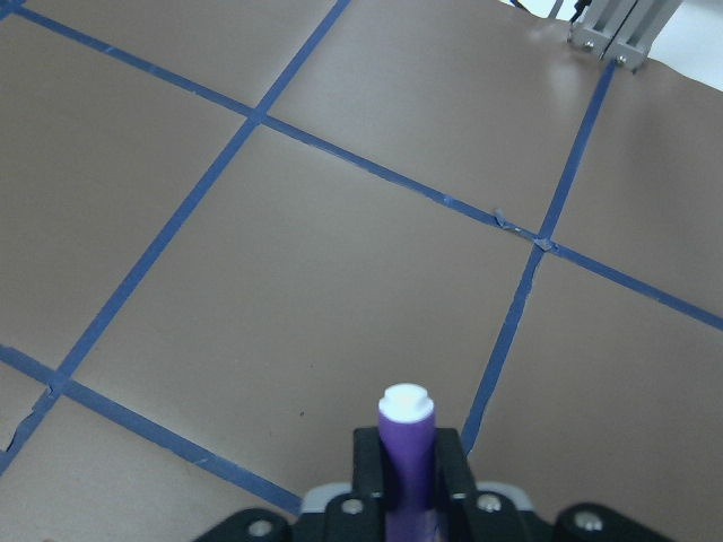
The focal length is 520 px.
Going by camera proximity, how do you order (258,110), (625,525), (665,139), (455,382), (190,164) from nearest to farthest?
(625,525), (455,382), (190,164), (258,110), (665,139)

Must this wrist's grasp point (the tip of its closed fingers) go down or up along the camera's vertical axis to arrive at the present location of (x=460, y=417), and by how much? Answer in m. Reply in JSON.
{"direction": "down", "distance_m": 0.035}

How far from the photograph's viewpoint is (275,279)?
0.36 metres

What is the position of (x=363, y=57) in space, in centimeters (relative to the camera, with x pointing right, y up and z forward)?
(-0.1, 18.9, 45.8)

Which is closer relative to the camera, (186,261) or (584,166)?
(186,261)

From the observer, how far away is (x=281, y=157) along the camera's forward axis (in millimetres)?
407

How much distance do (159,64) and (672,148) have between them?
0.44 meters

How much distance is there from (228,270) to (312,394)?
0.343ft

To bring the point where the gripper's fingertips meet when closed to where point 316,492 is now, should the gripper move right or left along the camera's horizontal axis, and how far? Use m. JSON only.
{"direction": "left", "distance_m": 0.023}

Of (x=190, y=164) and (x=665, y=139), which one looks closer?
(x=190, y=164)

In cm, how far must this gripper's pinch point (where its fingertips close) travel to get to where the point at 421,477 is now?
2.9

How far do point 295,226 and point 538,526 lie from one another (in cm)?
30.4

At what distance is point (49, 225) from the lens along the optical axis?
365 millimetres

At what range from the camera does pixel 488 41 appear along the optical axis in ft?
1.58

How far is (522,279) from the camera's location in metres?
0.38

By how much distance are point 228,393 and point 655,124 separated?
1.370 ft

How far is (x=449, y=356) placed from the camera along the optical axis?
35.3 cm

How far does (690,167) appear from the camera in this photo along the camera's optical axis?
0.44 m

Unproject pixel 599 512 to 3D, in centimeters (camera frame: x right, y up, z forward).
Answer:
(4.8, -4.9, 10.6)

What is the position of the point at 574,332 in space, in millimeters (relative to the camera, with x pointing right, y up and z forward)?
(148, -42, 369)

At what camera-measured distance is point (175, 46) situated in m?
0.44

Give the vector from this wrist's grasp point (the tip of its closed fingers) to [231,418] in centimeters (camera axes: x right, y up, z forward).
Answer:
(-9.5, -3.2, 16.2)

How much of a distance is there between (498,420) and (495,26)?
14.22 inches

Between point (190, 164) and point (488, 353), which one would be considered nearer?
point (488, 353)

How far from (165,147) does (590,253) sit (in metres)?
0.33

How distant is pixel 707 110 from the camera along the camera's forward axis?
471mm

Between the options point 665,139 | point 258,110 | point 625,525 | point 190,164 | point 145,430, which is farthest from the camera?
point 665,139
